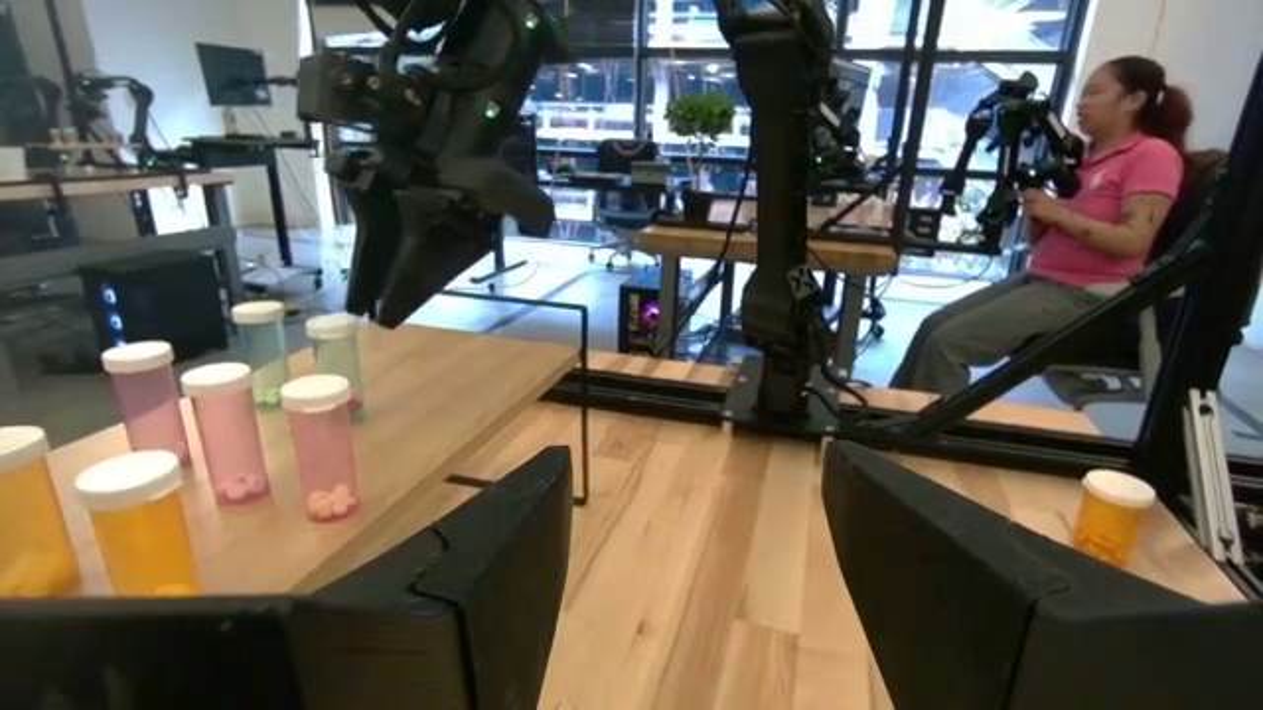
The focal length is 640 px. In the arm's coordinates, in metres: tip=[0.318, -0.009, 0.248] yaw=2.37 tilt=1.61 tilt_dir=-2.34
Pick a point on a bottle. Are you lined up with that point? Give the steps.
Bottle: at (218, 383)
Going straight down, the gripper lands: below the picture
Offset right in the picture: about -0.192 m
Offset up in the picture: about 0.162 m
Picture right, in the arm's axes = (cos(yaw), sin(yaw)) = (cos(2.37), sin(2.37)) = (-0.717, 0.697)
Picture up, in the arm's axes = (-sin(yaw), cos(yaw)) = (-0.697, -0.717)
Move = offset right * picture right + offset up * picture up = -0.192 * (-0.717, 0.697) + 0.162 * (-0.697, -0.717) = (0.025, -0.250) m
Goal = tip + move = (0.318, -0.009) + (0.025, -0.250) = (0.343, -0.259) m
Distance to move = sqrt(0.025^2 + (-0.250)^2) = 0.251 m
Lined up (within 0.02 m)? 0.251 >= 0.02, so no
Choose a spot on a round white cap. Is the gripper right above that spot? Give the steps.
Round white cap: at (312, 393)
Going straight down, the gripper lands: below the picture
Offset right in the picture: about -0.144 m
Offset up in the picture: about 0.150 m
Picture right, in the arm's axes = (cos(yaw), sin(yaw)) = (cos(2.37), sin(2.37)) = (-0.717, 0.697)
Picture up, in the arm's axes = (-sin(yaw), cos(yaw)) = (-0.697, -0.717)
Move = offset right * picture right + offset up * picture up = -0.144 * (-0.717, 0.697) + 0.150 * (-0.697, -0.717) = (-0.001, -0.208) m
Goal = tip + move = (0.318, -0.009) + (-0.001, -0.208) = (0.317, -0.217) m
Distance to move = sqrt((-0.001)^2 + (-0.208)^2) = 0.208 m
Lined up (within 0.02 m)? 0.208 >= 0.02, so no
